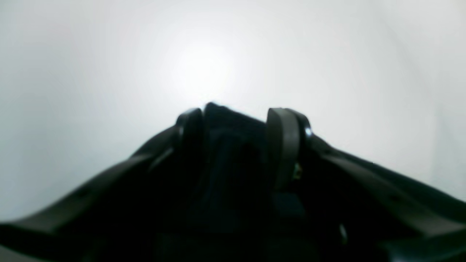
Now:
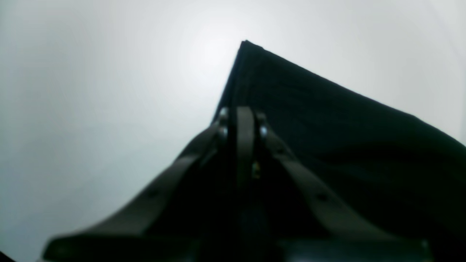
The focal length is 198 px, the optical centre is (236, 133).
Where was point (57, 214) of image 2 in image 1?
out of view
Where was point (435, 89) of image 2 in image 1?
[408, 141]
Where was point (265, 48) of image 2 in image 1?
[229, 110]
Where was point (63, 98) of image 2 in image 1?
out of view
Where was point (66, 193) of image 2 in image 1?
out of view
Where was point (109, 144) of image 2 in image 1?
hidden
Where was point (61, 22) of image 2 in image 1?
out of view
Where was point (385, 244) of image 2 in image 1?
on the gripper
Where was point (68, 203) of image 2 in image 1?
out of view
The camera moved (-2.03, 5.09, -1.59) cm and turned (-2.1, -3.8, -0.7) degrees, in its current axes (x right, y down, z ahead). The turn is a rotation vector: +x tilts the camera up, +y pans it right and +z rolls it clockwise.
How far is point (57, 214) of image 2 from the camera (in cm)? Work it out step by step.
Same point in image 1: out of view, so can't triangulate
Estimated depth ≈ 13.4 cm
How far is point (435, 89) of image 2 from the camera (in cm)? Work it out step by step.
Same point in image 1: (408, 141)
Lens distortion: small
Corrected for the turn = (408, 141) rotated by (2.1, 3.8, 0.7) degrees = (432, 136)
Parallax in y = 136 - 89 = 47 px
Pixels from centre = 136 - 133 = 3 px
Depth = (focal length × move down - pixels from centre × move ahead) / parallax = (198 × 5.09 - 3 × (-1.59)) / 47 = (1007.82 - (-4.77)) / 47 = 1012.59 / 47 = 21.5 cm
